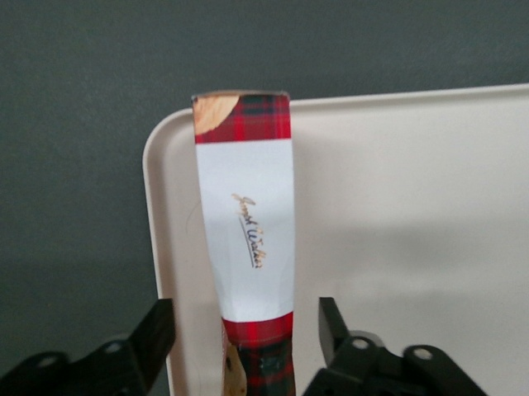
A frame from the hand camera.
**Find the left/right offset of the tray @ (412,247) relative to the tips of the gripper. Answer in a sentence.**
The side-to-side move that centers the gripper on the tray @ (412,247) is 4.4 in to the right.

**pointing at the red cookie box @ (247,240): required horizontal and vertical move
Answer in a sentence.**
You point straight at the red cookie box @ (247,240) after moving 0.2 in to the right and 1.7 in up.

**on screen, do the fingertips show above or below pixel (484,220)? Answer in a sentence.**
The fingertips appear below pixel (484,220) in the frame.

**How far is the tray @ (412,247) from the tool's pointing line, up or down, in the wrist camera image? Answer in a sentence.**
The end-effector-frame vertical offset from the gripper line to the tray @ (412,247) comes out to 0.5 in up.

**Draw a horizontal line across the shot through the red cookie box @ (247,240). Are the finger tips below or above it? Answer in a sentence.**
In the shot, the finger tips are below the red cookie box @ (247,240).

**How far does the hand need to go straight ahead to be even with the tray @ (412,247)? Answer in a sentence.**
Only counting the approach direction, the tray @ (412,247) is forward of the fingertip plane by 2.2 in.

